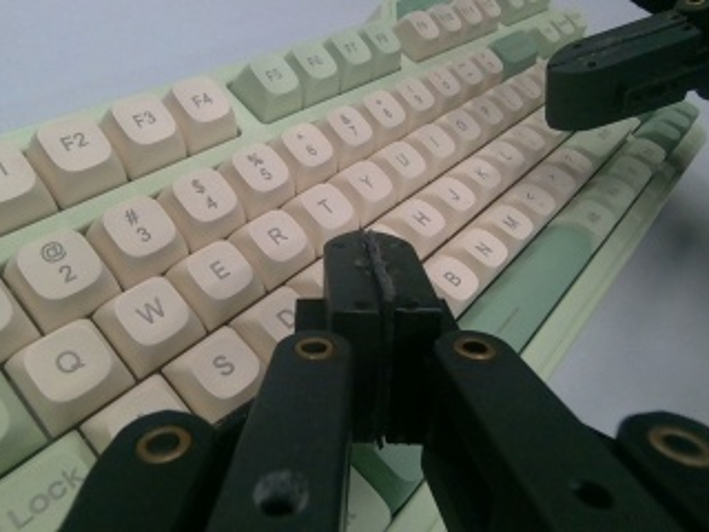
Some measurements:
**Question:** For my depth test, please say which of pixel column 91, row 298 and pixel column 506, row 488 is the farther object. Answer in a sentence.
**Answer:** My answer is pixel column 91, row 298.

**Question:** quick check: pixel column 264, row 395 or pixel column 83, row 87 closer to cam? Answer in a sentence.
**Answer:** Pixel column 264, row 395 is closest.

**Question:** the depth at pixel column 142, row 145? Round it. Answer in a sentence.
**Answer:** I'd estimate 0.12 meters.

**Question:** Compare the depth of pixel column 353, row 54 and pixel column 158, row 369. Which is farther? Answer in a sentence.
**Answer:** Pixel column 353, row 54 is more distant.

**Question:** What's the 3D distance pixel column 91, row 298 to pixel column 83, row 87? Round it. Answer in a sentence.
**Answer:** I get 0.12 meters.

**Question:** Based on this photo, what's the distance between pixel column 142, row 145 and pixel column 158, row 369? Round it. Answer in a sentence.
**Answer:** The distance is about 0.06 meters.

